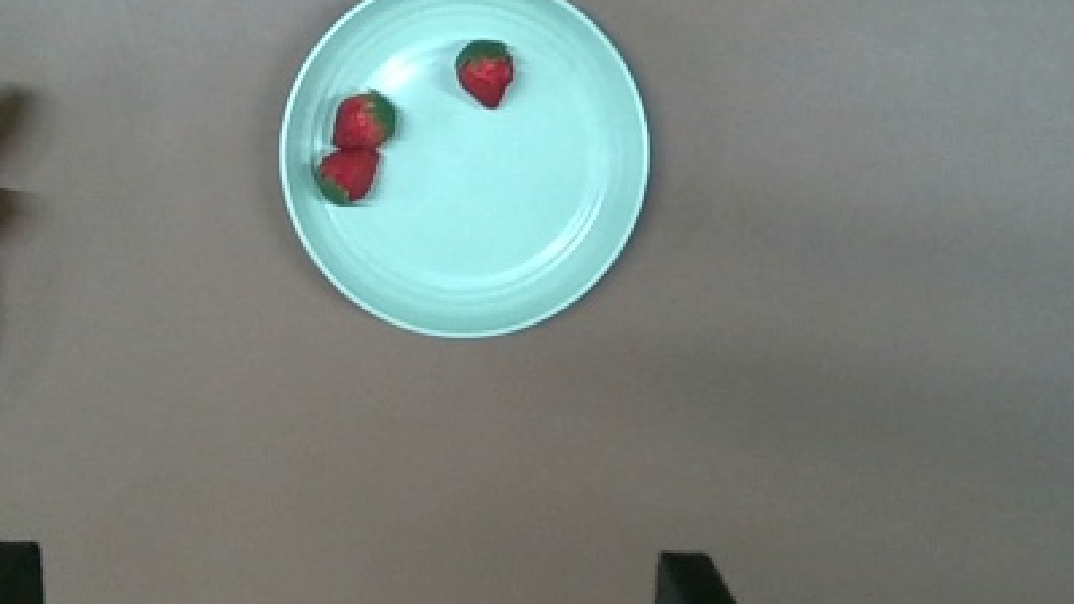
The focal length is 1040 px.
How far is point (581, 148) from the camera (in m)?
0.574
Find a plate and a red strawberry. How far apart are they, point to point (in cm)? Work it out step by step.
Plate: pixel (495, 218), depth ≈ 58.3 cm
Red strawberry: pixel (481, 65), depth ≈ 54.6 cm
Offset across the image ≈ 8.1 cm
Depth offset = 58.3 - 54.6 = 3.7 cm
Total distance = √(offset across the image² + depth offset²) = √(8.1² + 3.7²) = 8.9 cm
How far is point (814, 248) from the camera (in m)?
0.585
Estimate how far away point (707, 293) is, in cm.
59.1
